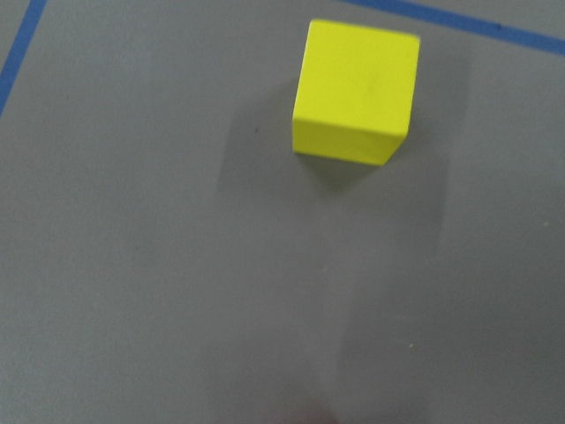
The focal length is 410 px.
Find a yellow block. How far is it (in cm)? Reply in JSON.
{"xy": [357, 75], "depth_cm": 18.2}
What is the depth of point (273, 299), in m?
0.219
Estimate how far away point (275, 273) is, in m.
0.221
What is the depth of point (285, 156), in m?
0.229
